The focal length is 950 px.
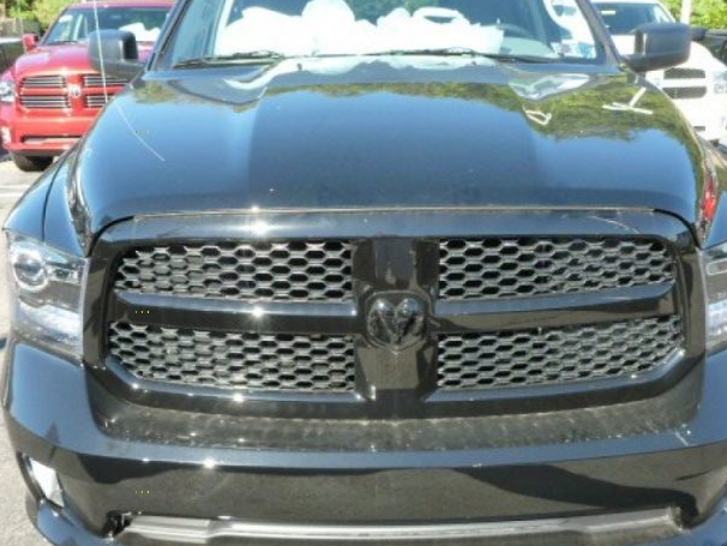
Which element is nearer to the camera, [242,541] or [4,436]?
[242,541]

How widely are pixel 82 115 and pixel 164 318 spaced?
777cm

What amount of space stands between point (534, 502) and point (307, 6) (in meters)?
2.31

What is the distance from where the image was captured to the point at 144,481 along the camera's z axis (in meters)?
2.05

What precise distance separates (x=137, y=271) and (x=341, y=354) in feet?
1.57

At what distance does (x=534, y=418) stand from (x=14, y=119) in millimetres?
8412

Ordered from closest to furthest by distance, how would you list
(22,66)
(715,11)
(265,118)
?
(265,118)
(22,66)
(715,11)

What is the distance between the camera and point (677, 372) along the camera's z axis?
211 cm

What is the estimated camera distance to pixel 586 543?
2.09m

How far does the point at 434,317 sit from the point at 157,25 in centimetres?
928

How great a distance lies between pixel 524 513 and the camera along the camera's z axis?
6.71 feet

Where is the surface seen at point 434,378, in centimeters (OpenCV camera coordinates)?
(15, 23, 206)

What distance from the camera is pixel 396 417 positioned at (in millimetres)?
2058

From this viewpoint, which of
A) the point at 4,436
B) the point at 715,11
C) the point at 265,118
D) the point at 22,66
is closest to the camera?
the point at 265,118

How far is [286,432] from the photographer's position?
2054mm

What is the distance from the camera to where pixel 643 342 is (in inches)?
83.4

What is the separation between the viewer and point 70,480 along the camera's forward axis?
2.13 metres

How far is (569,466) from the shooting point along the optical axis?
201 cm

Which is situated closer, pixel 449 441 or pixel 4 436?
pixel 449 441

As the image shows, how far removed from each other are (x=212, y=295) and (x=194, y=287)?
0.14 feet

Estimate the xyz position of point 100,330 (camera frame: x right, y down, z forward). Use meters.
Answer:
(-0.58, 0.13, 2.11)

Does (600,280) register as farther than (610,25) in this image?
No

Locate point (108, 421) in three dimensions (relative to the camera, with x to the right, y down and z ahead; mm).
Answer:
(-553, 322, 2086)
